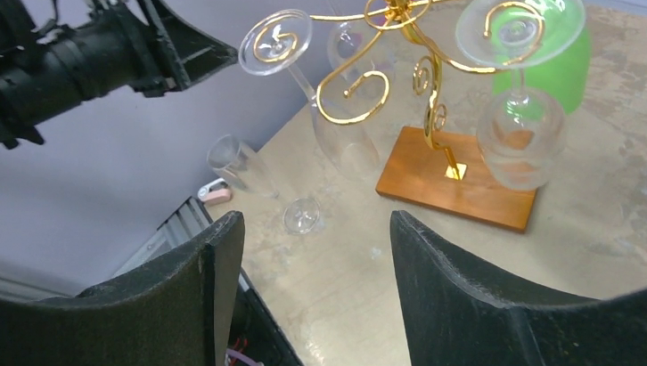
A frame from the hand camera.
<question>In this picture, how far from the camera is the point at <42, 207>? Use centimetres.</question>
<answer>63.3 cm</answer>
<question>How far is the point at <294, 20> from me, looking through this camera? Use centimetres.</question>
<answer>31.7 cm</answer>
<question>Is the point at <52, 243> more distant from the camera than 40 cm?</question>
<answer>yes</answer>
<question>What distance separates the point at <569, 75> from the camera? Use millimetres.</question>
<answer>331 mm</answer>
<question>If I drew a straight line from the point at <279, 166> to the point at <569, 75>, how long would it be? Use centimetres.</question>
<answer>50.2 cm</answer>
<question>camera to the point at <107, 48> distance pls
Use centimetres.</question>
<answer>32.2 cm</answer>
